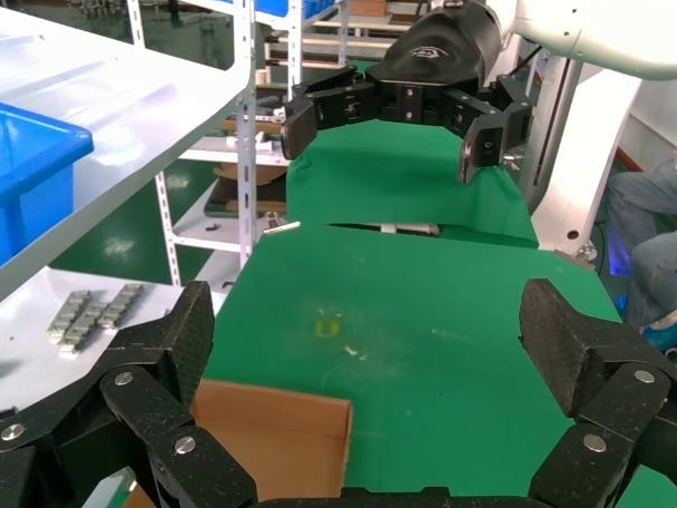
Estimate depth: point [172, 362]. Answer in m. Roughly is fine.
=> 0.12 meters
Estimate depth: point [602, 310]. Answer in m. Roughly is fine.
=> 0.77 meters
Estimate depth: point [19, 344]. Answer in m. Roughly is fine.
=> 0.79 meters
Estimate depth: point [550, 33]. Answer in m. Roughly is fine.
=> 0.54 meters
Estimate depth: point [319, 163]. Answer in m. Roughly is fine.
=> 1.40 meters
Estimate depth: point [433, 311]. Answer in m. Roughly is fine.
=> 0.74 meters
